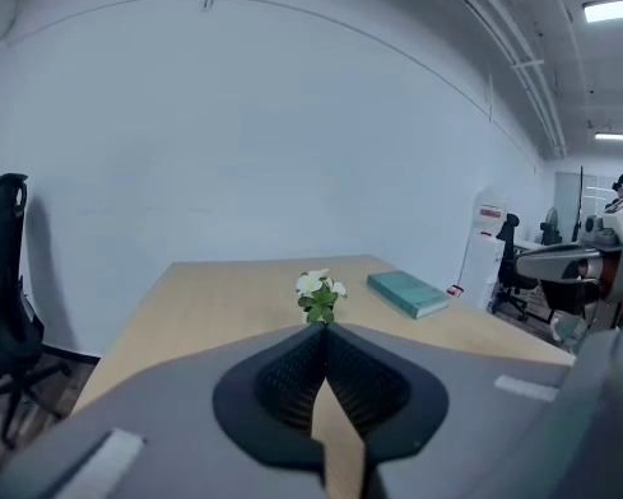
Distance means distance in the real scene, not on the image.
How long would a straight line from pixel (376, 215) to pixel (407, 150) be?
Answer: roughly 459 mm
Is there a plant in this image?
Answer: yes
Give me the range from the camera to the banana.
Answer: No banana in view, so I can't say.
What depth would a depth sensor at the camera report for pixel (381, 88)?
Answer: Estimated at 834 mm.
